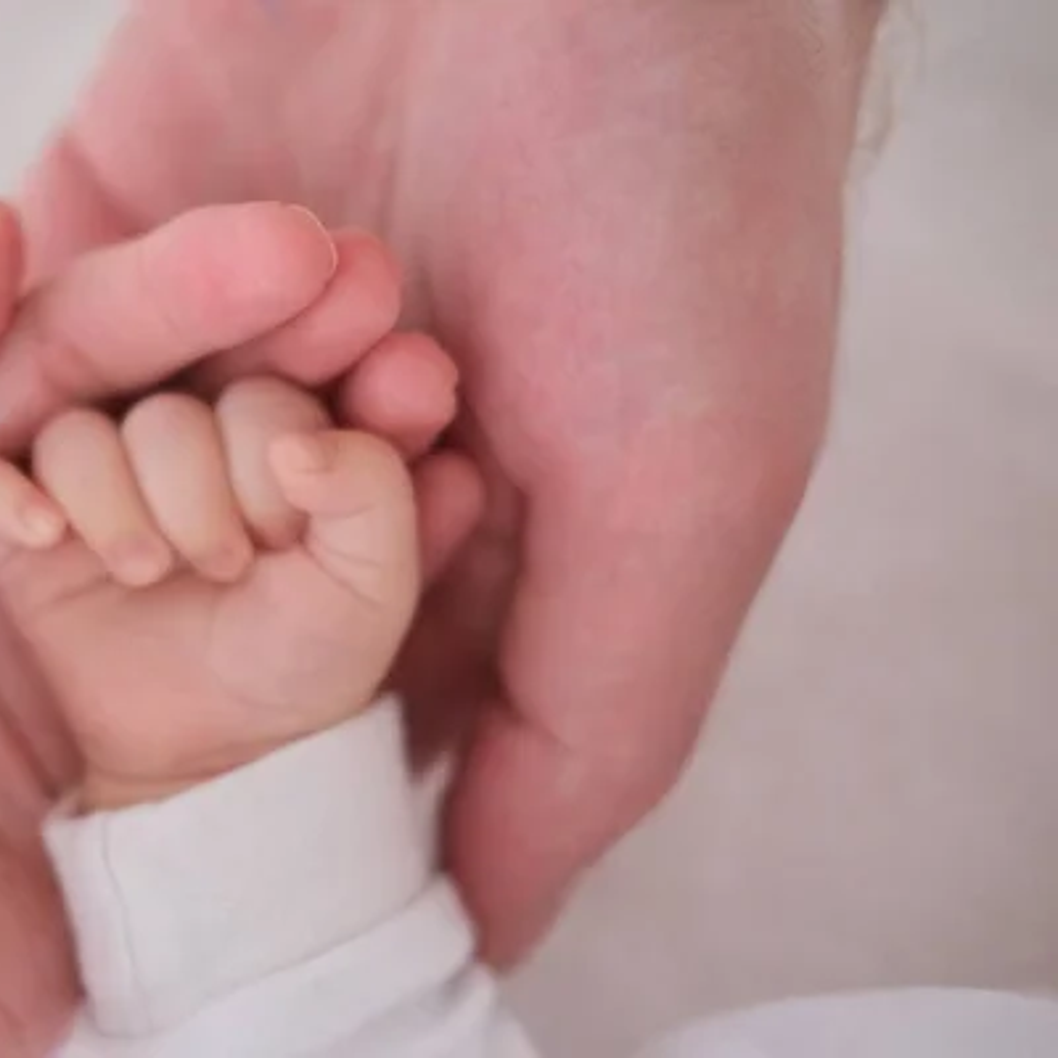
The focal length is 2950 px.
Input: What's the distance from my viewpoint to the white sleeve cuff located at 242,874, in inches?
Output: 14.2
